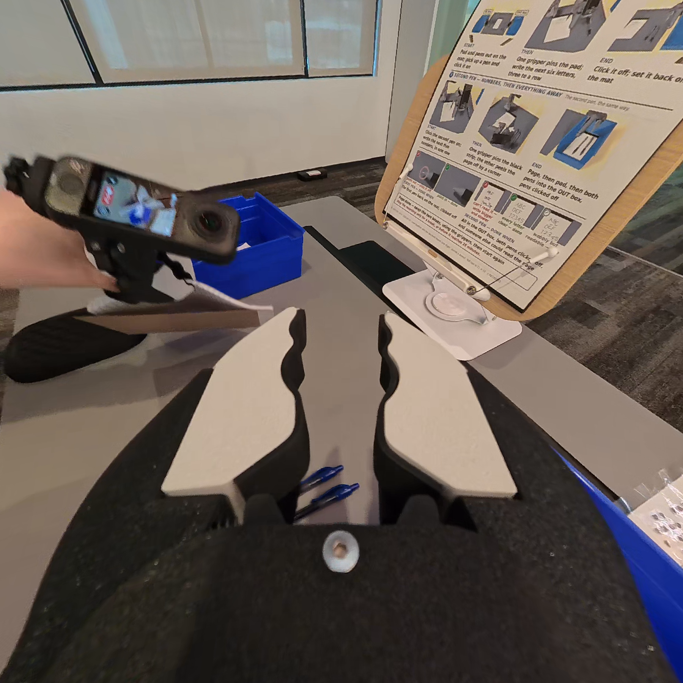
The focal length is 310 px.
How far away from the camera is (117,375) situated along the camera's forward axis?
45.1 cm

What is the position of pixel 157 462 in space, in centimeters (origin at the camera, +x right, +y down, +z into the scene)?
(-3.9, 2.6, 6.6)

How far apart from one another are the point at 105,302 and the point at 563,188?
479mm

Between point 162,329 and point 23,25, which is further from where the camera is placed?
point 23,25

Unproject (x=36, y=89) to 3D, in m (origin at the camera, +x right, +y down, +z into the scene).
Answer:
(-1.886, -1.561, 1.889)

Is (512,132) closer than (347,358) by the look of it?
Yes

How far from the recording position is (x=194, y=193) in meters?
0.221

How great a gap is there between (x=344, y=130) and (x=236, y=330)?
10.765 feet

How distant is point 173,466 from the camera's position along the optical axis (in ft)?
0.213

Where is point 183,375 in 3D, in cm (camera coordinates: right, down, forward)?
(-23.5, 5.0, 45.5)

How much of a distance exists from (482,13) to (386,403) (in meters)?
0.531

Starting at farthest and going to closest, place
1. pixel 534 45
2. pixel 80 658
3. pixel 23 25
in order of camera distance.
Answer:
pixel 23 25 > pixel 534 45 > pixel 80 658

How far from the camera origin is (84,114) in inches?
80.23

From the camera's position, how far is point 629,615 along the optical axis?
46mm

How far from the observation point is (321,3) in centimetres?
239.7

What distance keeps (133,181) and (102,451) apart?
0.330 m

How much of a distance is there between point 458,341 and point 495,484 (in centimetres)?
47.4

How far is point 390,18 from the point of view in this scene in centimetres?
264.4

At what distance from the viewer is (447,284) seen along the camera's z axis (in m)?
0.608

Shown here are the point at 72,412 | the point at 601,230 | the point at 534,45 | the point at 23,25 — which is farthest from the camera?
the point at 23,25

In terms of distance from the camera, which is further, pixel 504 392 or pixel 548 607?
pixel 504 392

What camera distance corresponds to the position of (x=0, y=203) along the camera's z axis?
0.210 metres

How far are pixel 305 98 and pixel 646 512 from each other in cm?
337.7
